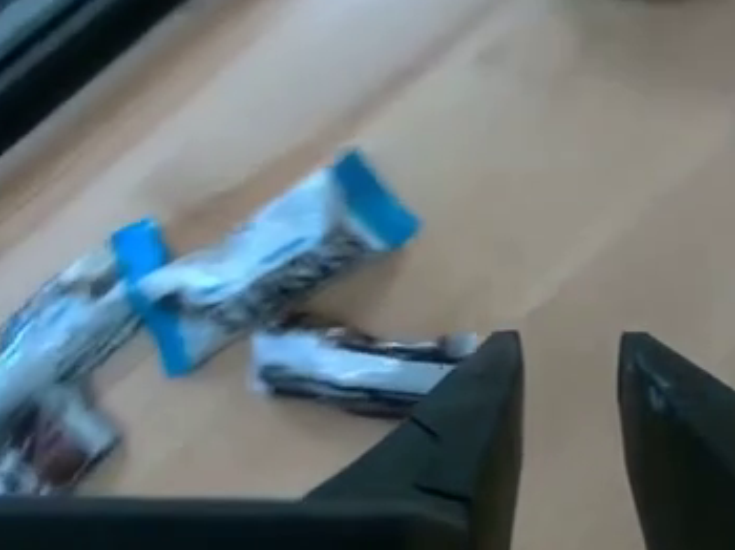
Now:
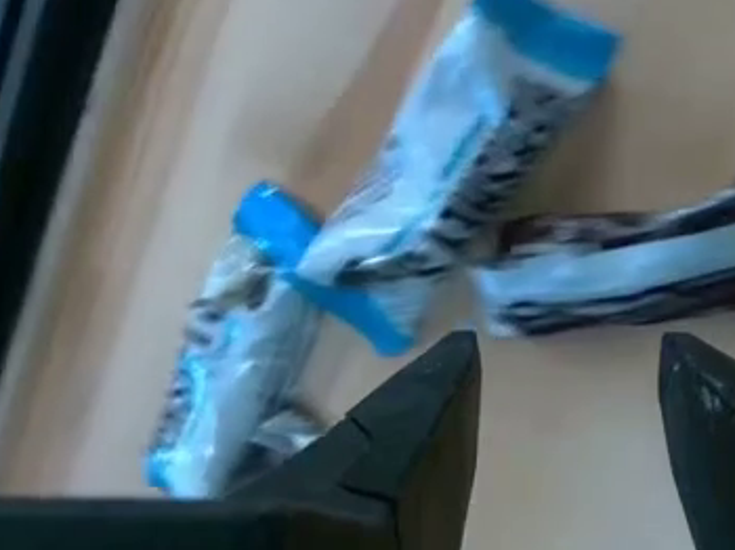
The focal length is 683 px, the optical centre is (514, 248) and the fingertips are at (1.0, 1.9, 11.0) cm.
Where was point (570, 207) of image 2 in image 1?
[341, 319]
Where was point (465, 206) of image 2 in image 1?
[269, 287]
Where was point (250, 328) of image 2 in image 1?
[81, 313]
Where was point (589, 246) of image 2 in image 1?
[338, 344]
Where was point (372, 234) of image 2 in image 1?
[200, 279]
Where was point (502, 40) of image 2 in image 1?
[341, 197]
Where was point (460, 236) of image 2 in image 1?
[257, 305]
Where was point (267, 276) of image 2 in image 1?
[113, 281]
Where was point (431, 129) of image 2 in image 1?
[271, 230]
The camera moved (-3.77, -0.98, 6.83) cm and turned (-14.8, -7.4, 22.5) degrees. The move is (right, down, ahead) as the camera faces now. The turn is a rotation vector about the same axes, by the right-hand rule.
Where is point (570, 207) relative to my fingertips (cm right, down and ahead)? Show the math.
Same point in image 1: (341, 319)
Lens distortion: small
Without the rotation = (341, 319) rotated by (14.8, 7.4, -22.5) degrees = (436, 189)
Shift in x = 436 - 570 = -134 px
Pixels from centre = 436 - 514 = -78 px
Depth = (focal length * move right - pixels from centre * move ahead) / shift = (683 * (-3.77) - (-78) * 6.83) / (-134) = (-2574.91 - (-532.74)) / (-134) = -2042.17 / (-134) = 15.2 cm
Right of the camera = (x - centre x) * depth / focal length = (570 - 514) * 15.2 / 683 = 1.2 cm
Down from the camera = (y - centre y) * depth / focal length = (207 - 248) * 15.2 / 683 = -0.9 cm
Offset = (right, down, depth) - fingertips = (1.2, -0.9, 15.2) - (1.0, 1.9, 11.0) = (0.2, -2.8, 4.2) cm
Is that point where the fingertips would close? no
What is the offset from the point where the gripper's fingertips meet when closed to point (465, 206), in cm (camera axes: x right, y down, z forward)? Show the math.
Same point in image 1: (269, 287)
Lens distortion: small
Without the rotation = (269, 287) rotated by (14.8, 7.4, -22.5) degrees = (361, 187)
Shift in x = 361 - 465 = -104 px
Pixels from centre = 361 - 514 = -153 px
Depth = (focal length * move right - pixels from centre * move ahead) / shift = (683 * (-3.77) - (-153) * 6.83) / (-104) = (-2574.91 - (-1044.99)) / (-104) = -1529.92 / (-104) = 14.7 cm
Right of the camera = (x - centre x) * depth / focal length = (465 - 514) * 14.7 / 683 = -1.1 cm
Down from the camera = (y - centre y) * depth / focal length = (206 - 248) * 14.7 / 683 = -0.9 cm
Offset = (right, down, depth) - fingertips = (-1.1, -0.9, 14.7) - (1.0, 1.9, 11.0) = (-2.1, -2.8, 3.7) cm
Is that point where the fingertips would close? no
